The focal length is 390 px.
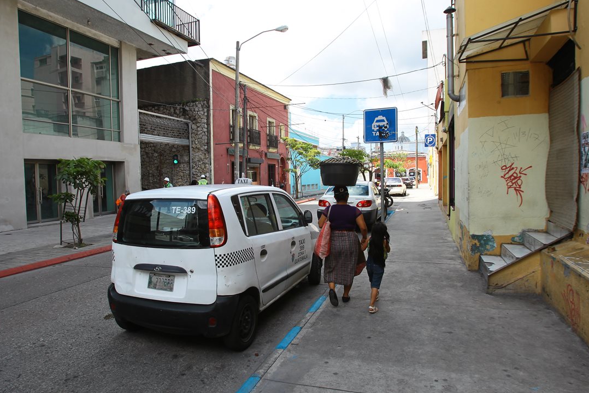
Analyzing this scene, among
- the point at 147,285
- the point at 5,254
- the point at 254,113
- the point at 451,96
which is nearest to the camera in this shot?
the point at 147,285

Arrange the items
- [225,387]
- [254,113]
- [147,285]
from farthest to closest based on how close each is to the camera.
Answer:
[254,113] → [147,285] → [225,387]

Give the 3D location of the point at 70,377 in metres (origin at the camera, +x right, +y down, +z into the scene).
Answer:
(-1.99, 1.61, 3.47)

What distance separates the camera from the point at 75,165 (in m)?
9.74

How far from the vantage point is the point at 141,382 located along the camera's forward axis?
3.37 metres

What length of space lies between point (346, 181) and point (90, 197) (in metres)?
12.9

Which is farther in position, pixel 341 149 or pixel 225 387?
pixel 341 149

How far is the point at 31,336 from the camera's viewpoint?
442 centimetres

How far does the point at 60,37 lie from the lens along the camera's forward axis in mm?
14340

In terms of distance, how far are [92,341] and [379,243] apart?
3.51 m

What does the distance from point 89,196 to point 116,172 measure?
190 centimetres

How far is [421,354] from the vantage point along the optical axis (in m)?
3.72

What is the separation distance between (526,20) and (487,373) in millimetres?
4260

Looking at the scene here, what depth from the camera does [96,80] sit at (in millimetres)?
15921

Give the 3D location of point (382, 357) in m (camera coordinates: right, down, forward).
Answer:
(0.84, 1.53, 3.69)

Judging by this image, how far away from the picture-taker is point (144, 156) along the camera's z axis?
74.6 feet

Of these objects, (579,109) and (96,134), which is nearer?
(579,109)

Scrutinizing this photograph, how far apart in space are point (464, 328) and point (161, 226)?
3.44 meters

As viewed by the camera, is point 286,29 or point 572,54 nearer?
point 572,54

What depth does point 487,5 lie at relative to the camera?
6176mm

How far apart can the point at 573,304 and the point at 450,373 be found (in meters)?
1.81

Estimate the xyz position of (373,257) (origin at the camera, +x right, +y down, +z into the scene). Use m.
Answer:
(1.04, 0.80, 5.04)

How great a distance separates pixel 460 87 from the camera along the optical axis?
7288 millimetres
